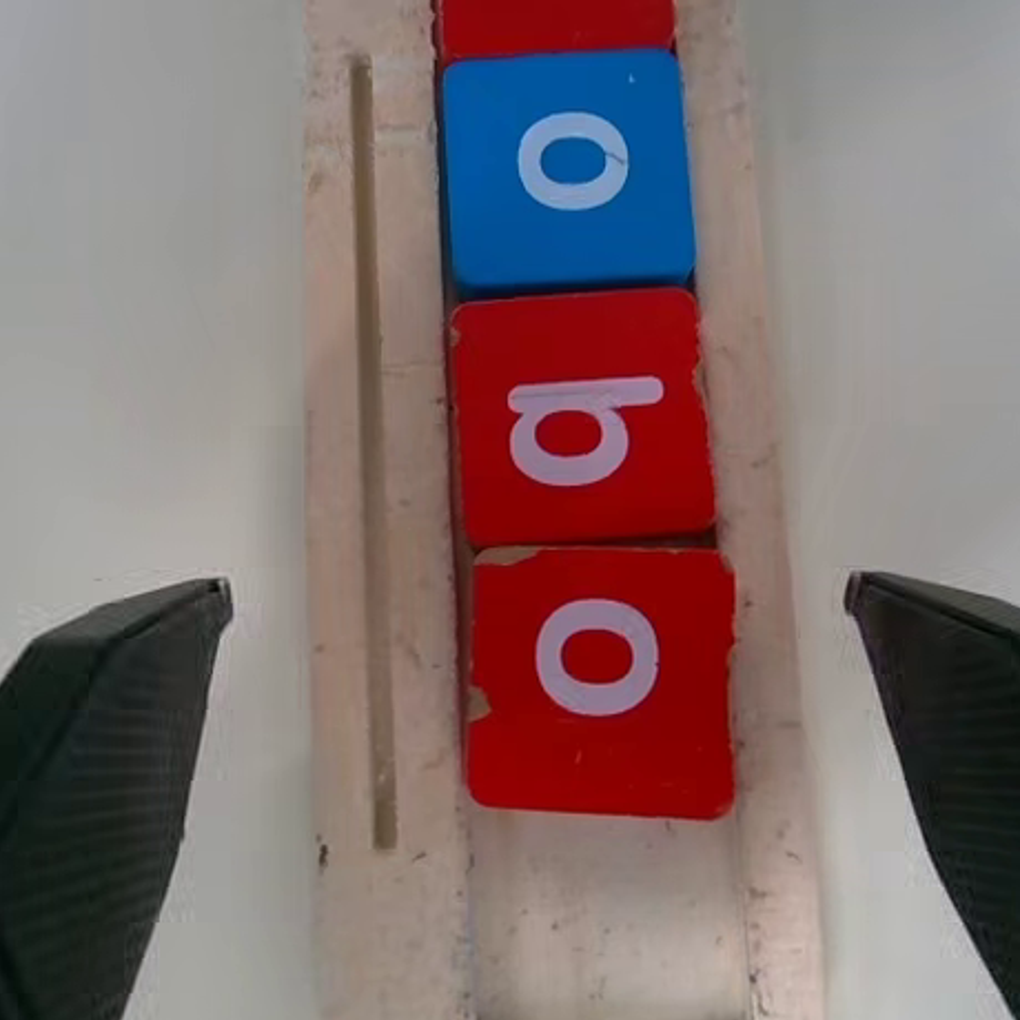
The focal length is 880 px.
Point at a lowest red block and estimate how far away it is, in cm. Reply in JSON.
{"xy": [599, 644], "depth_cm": 10.0}
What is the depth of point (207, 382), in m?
0.124
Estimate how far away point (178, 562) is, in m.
0.121
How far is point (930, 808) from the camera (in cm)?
8.5
